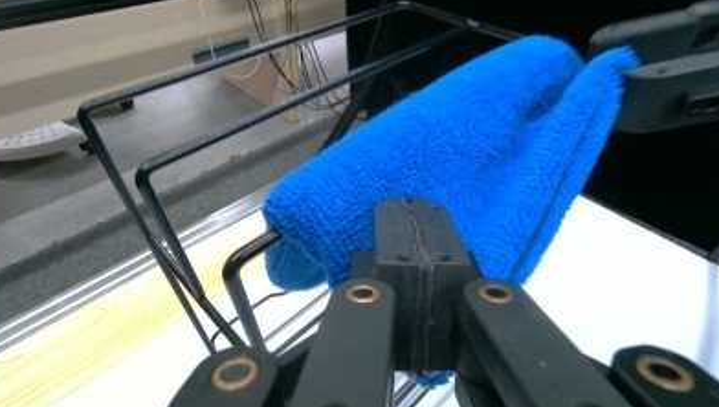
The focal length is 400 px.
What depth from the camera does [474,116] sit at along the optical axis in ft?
0.477

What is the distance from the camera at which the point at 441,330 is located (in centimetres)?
7.8

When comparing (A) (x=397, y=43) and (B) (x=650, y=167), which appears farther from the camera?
(A) (x=397, y=43)

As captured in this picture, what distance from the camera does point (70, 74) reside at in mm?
1107

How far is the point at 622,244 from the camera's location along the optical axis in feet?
1.522

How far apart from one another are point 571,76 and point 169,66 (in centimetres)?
136.3

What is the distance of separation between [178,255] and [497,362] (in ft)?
0.425

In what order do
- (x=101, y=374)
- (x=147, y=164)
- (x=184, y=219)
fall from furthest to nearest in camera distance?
1. (x=184, y=219)
2. (x=101, y=374)
3. (x=147, y=164)

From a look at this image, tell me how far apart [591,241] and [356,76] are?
1.354 ft

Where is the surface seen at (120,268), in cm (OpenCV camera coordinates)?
(-68.2, 18.6, 113.8)

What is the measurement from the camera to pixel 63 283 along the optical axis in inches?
44.65

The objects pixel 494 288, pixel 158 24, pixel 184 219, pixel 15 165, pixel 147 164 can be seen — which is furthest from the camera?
pixel 15 165

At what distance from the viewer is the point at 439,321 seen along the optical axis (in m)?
0.078

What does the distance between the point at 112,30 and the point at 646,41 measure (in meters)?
1.326

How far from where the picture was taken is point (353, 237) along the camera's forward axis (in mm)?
98

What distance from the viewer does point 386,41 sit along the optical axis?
1.363 meters

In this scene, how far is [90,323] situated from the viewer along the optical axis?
0.392 meters

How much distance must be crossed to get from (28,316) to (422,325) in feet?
4.349

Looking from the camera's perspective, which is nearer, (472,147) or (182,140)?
(472,147)

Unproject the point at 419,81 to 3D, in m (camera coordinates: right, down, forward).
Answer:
(0.209, -0.427, 1.394)

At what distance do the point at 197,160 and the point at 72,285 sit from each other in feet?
1.988

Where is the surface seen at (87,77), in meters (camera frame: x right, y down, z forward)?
(-0.774, -0.358, 1.139)

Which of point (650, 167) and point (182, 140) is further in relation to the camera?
point (182, 140)
